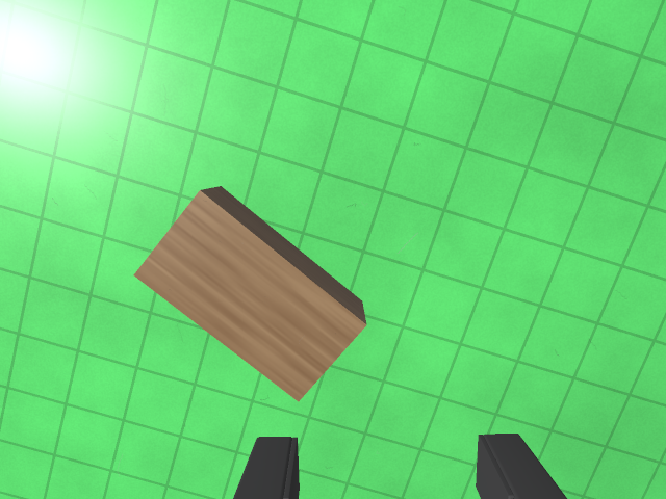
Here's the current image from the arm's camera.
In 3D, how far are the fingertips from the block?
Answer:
Around 9.0 centimetres to the block.
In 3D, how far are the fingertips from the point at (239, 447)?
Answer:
Around 14.1 centimetres to the point at (239, 447).
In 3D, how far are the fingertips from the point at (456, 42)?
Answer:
Around 15.4 centimetres to the point at (456, 42).
